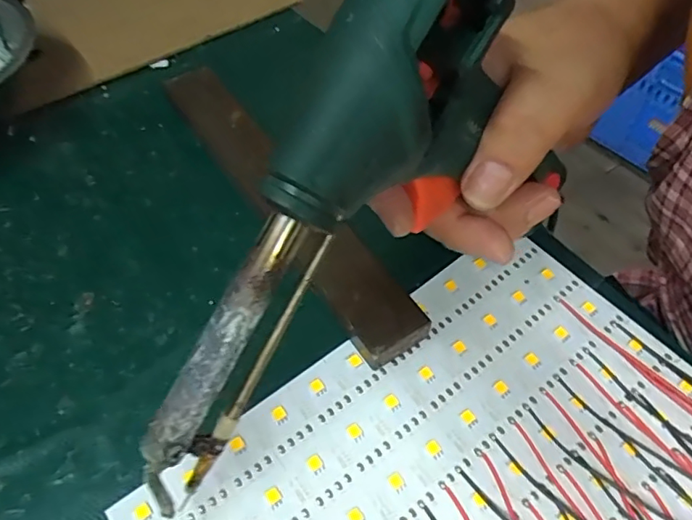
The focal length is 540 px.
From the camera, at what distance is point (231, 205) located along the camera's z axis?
0.28m

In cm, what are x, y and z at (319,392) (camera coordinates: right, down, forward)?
(-1.1, 5.4, 22.1)

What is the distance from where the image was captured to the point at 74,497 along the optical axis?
0.19 meters

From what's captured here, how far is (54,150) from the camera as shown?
29.8 centimetres

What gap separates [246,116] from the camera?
0.29 metres

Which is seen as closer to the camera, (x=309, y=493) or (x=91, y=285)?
(x=309, y=493)

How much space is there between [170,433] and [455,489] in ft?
0.35

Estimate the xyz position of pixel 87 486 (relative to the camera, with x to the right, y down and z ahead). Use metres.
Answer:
(-0.093, 0.082, 0.196)

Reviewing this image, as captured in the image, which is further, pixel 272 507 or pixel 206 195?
pixel 206 195

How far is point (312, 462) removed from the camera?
20.4 cm

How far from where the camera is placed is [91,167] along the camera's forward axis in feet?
0.96

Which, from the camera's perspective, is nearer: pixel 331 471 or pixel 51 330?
pixel 331 471

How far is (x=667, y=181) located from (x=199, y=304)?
0.20 meters

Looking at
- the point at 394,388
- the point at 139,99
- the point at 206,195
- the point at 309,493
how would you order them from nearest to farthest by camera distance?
1. the point at 309,493
2. the point at 394,388
3. the point at 206,195
4. the point at 139,99

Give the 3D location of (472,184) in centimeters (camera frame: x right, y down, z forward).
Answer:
(4.3, -2.6, 18.6)

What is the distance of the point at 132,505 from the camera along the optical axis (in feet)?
0.63

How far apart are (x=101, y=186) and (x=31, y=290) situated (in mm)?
67

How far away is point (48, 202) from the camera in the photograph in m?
0.28

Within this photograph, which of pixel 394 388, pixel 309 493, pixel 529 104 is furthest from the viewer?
pixel 394 388

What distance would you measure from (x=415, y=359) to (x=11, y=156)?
0.24 m

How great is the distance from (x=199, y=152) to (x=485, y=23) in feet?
0.62

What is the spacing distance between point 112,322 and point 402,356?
12.7 cm

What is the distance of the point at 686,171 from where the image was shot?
0.21 metres
